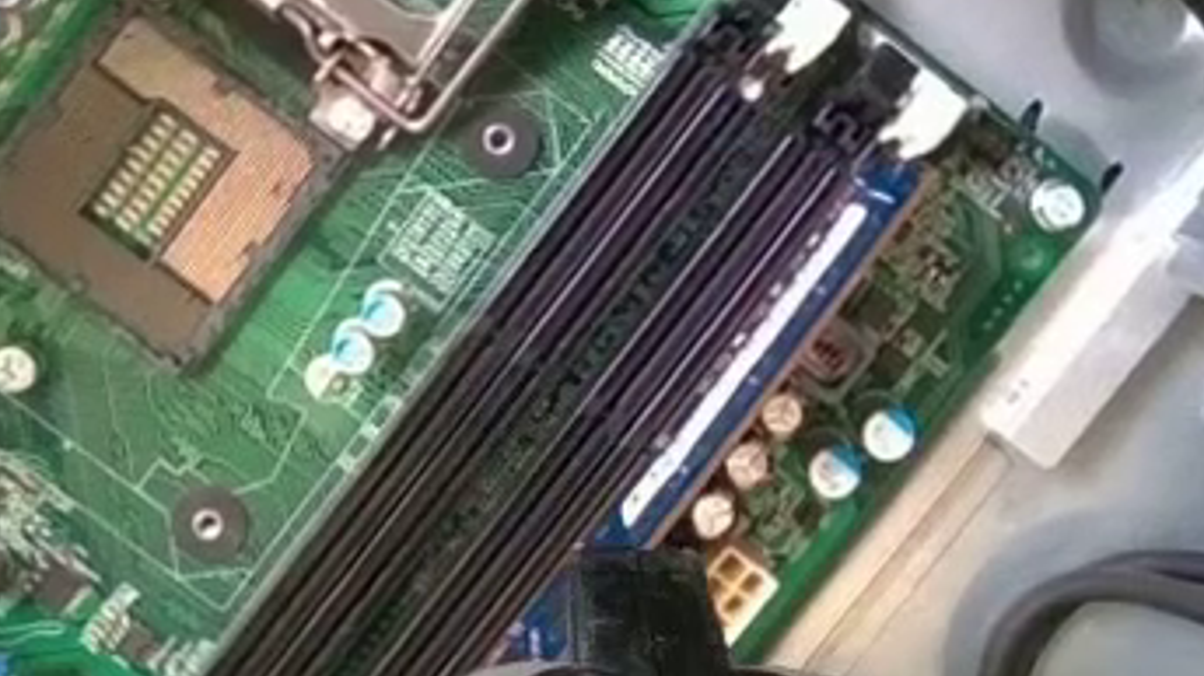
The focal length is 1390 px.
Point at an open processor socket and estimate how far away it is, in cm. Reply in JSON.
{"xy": [173, 169], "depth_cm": 21.1}
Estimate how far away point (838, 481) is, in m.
0.207
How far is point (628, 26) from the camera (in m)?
0.210
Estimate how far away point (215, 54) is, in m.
0.210
